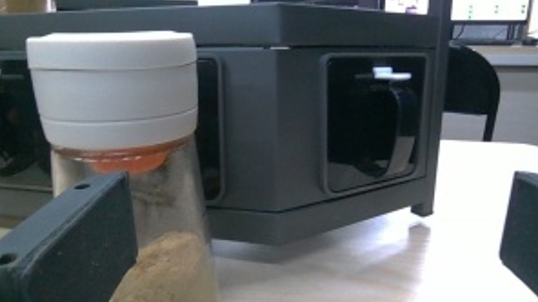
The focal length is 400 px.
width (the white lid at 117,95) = 3.7 cm
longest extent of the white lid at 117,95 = 5.4 cm
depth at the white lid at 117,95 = 12.8 cm
